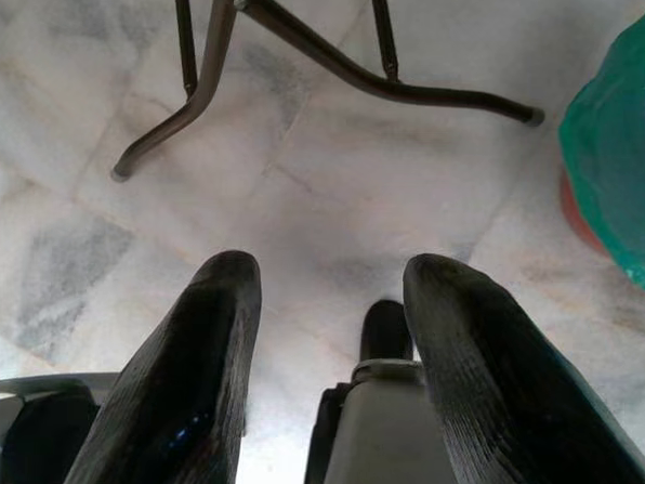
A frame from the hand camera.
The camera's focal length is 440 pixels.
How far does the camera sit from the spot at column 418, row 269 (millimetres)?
I'd say 97 mm.
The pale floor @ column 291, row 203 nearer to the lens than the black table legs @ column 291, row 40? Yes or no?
No
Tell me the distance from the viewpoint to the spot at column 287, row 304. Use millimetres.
Estimated at 651 mm.
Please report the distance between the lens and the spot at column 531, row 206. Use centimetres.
61.9 cm, roughly.
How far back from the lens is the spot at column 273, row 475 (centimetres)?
Roughly 63.3 cm from the viewpoint.
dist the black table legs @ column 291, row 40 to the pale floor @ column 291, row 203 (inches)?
About 11.6 in, straight-line.
